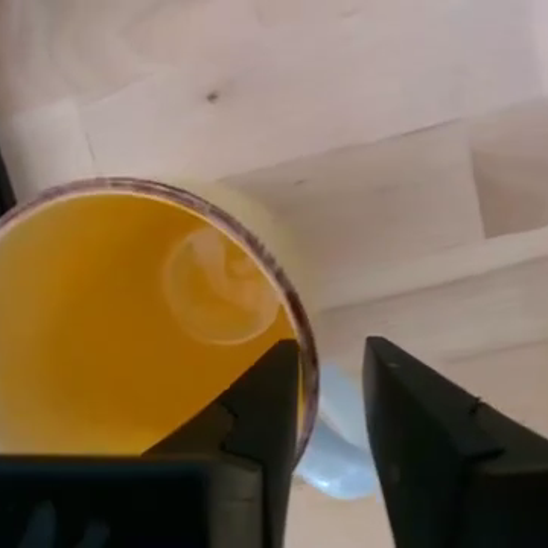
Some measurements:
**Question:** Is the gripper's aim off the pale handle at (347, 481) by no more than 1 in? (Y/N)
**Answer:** N

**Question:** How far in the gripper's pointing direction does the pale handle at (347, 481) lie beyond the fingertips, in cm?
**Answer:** 1.0 cm

